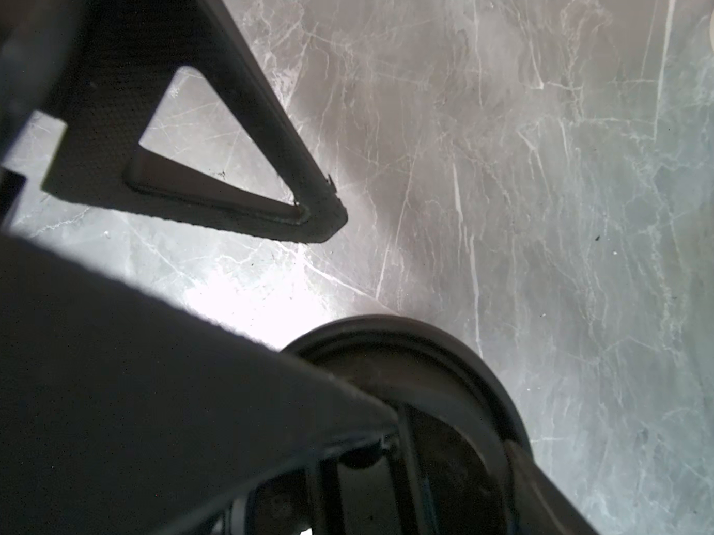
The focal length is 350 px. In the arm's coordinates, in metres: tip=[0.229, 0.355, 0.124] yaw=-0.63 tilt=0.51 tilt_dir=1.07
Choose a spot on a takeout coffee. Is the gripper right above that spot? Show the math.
Takeout coffee: pixel (422, 370)
Going straight down, the gripper lands at: (380, 360)
Gap right in the image ≈ 0.015 m
Gap up in the image ≈ 0.025 m, after correcting for the viewing angle (in raw pixels, the point is below the landing spot)
Image right, in the arm's axes = (cos(yaw), sin(yaw)) = (cos(-0.63), sin(-0.63)) = (0.808, -0.589)
Image up, in the arm's axes = (-sin(yaw), cos(yaw)) = (0.589, 0.808)
Move = gap right · image right + gap up · image up = 0.015 · (0.808, -0.589) + 0.025 · (0.589, 0.808) = (0.027, 0.011) m
Goal = tip + move = (0.229, 0.355) + (0.027, 0.011) = (0.256, 0.366) m
Length of the move = √(0.027² + 0.011²) = 0.029 m
Lined up (within 0.02 m)? 0.029 ≥ 0.02, so no
